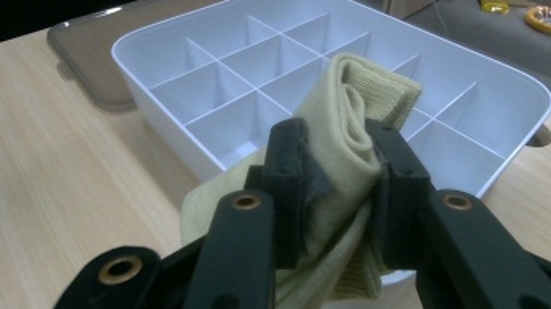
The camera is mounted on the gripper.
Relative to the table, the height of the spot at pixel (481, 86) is 4.9 cm.
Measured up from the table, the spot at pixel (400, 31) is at 6.3 cm.
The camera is 24.0 cm above the table.
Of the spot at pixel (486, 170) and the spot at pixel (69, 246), the spot at pixel (69, 246) is lower.
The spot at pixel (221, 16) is 6.3 cm above the table.
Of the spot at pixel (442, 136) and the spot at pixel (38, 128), the spot at pixel (38, 128) is lower.
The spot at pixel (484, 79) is 5.6 cm above the table.
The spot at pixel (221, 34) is 4.3 cm above the table.
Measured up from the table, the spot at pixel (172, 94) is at 4.2 cm.
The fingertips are 15.7 cm off the table.
